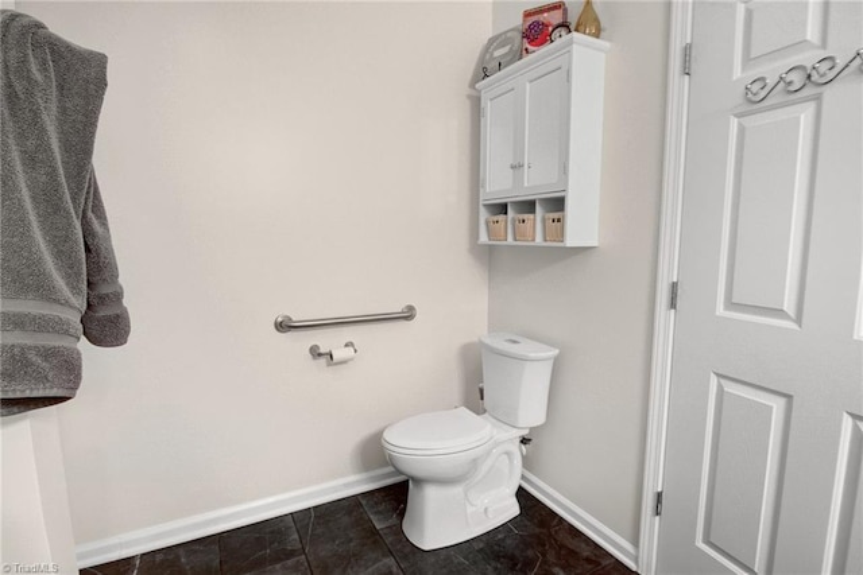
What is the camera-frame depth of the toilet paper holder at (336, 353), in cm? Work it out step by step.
Opposite edges: (310, 354), (357, 350)
True size across the line of sight: about 20.4 cm
Size in the image = sqrt((357 - 310)^2 + (354 - 350)^2) = 47 px
Focal length: about 440 px
Distance from the camera = focal length * true size / size in the image = 440 * 20.4 / 47 = 191.0 cm
